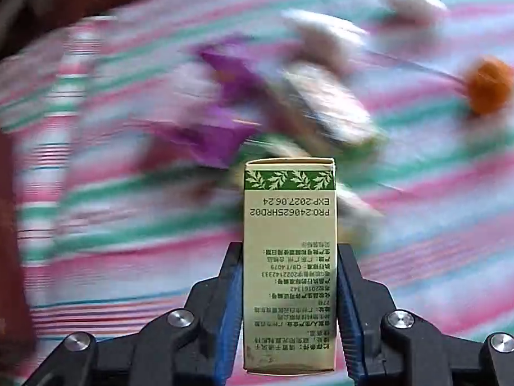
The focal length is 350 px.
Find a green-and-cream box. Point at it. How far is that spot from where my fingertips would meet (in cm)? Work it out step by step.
Where the fingertips would meet: pixel (290, 258), depth ≈ 12.9 cm
Green-and-cream box: pixel (290, 193), depth ≈ 10.9 cm
Forward = object depth - fingertip depth = 10.9 - 12.9 = -2.0 cm
Right of the fingertips ≈ 0.0 cm
Down from the fingertips ≈ -2.7 cm
Total distance = √(forward² + right² + down²) = √((-2.0)² + 0.0² + (-2.7)²) = 3.4 cm
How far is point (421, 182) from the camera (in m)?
0.241
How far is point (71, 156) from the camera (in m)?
0.310
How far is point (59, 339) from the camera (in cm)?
21.7
